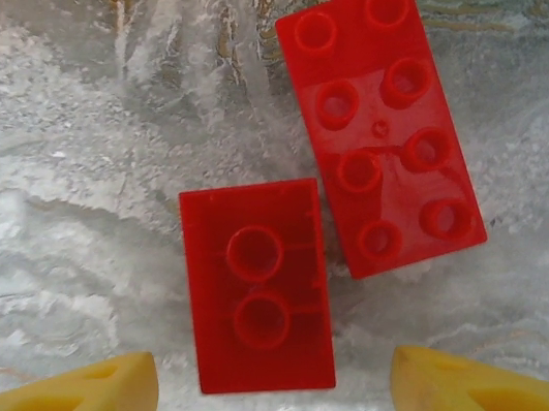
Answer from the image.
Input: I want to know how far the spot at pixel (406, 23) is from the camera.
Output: The camera is 91 mm from the spot at pixel (406, 23).
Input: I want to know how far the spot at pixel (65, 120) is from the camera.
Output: The camera is 120 mm from the spot at pixel (65, 120).
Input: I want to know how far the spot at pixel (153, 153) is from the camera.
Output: The camera is 117 mm from the spot at pixel (153, 153).
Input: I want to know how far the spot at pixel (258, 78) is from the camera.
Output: The camera is 114 mm from the spot at pixel (258, 78).
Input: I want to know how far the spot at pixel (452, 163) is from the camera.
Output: The camera is 90 mm from the spot at pixel (452, 163).
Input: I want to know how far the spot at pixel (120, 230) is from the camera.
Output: The camera is 118 mm from the spot at pixel (120, 230).
